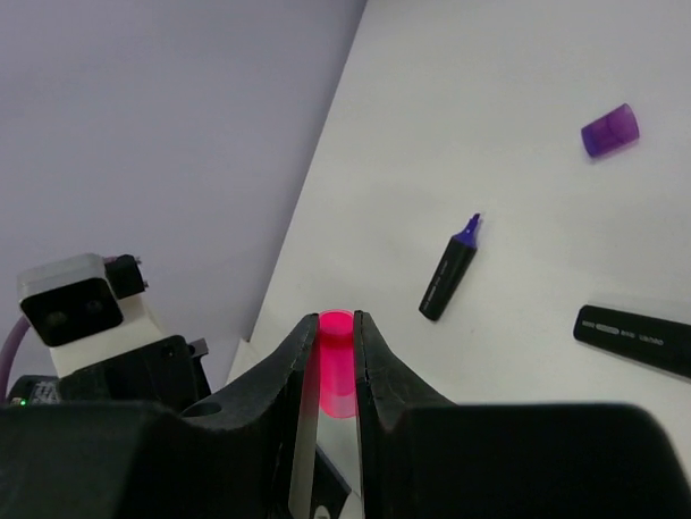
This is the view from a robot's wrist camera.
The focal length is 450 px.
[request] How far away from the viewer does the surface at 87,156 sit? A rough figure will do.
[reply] 597 mm
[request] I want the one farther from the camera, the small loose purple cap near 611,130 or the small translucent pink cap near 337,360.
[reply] the small loose purple cap
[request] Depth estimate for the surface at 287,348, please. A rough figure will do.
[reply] 110 mm
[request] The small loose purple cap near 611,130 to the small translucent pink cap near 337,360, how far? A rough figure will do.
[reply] 253 mm
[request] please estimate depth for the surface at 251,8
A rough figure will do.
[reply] 651 mm
